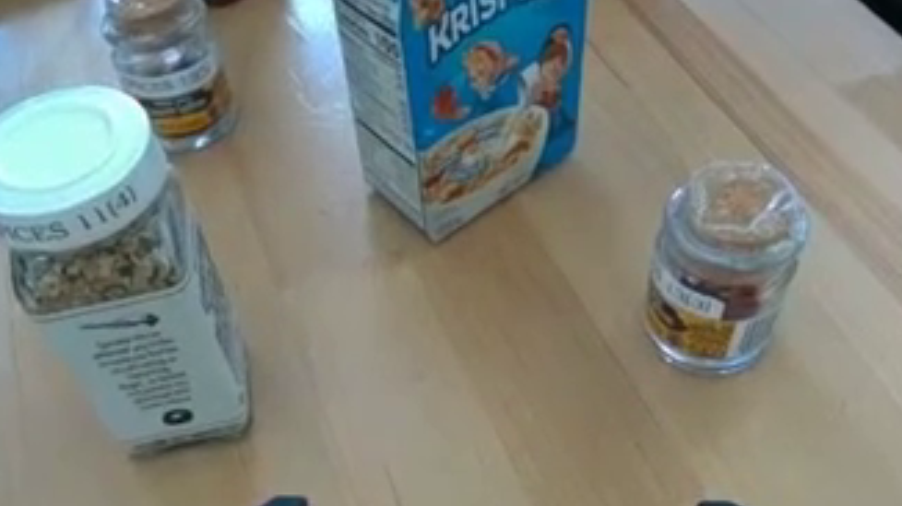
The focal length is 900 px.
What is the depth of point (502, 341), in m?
0.299
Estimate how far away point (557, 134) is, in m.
0.328
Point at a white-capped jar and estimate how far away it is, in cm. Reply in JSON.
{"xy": [70, 183], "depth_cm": 19.9}
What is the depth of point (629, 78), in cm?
37.1
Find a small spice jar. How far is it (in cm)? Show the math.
Pixel: (729, 244)
Edge pixels: (684, 369), (758, 163)
Size in pixels = sqrt((758 - 684)^2 + (369 - 163)^2) = 219 px
Real size: about 6.5 cm
Depth = focal length * real size / size in pixels = 900 * 6.5 / 219 = 26.7 cm
